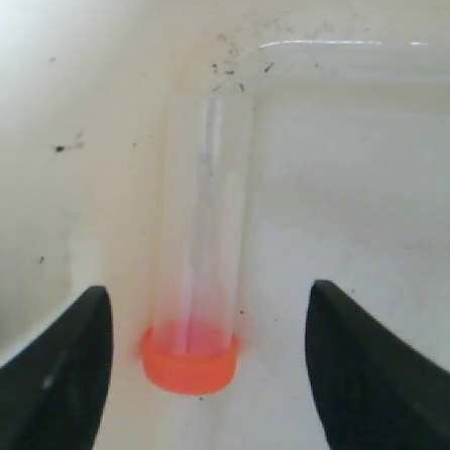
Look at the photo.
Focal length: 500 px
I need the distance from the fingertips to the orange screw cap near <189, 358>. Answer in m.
roughly 0.062m
